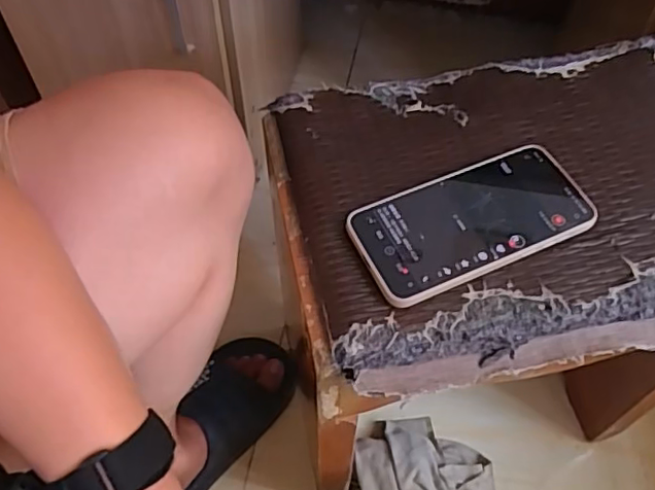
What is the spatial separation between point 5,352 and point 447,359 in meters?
0.267

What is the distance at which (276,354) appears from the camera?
0.810 metres

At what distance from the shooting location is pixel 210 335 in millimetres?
467

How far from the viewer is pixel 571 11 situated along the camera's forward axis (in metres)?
1.219

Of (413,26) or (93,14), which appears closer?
(93,14)

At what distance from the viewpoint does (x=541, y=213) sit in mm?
428

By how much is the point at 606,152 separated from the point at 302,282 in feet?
0.852

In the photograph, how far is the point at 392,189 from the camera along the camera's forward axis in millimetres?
441

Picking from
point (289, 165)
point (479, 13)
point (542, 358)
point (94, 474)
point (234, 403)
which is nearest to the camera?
point (94, 474)

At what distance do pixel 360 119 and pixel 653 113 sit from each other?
0.244m

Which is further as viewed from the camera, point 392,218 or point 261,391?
point 261,391

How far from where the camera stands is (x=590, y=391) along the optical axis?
31.19 inches

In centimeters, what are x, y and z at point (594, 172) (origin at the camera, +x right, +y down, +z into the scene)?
(20.3, -5.5, 46.4)

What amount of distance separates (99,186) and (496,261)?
10.00 inches

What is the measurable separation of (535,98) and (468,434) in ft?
1.487

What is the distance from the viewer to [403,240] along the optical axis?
419 millimetres

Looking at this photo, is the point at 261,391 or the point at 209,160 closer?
the point at 209,160

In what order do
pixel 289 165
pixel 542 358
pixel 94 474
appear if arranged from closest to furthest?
pixel 94 474
pixel 542 358
pixel 289 165

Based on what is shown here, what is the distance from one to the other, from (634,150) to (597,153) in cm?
3.1

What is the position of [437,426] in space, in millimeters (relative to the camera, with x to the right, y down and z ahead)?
(141, 233, 783)

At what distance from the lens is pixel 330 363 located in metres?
0.393

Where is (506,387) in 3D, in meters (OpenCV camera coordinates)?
(0.239, 0.191, 0.817)

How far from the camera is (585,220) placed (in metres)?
0.426
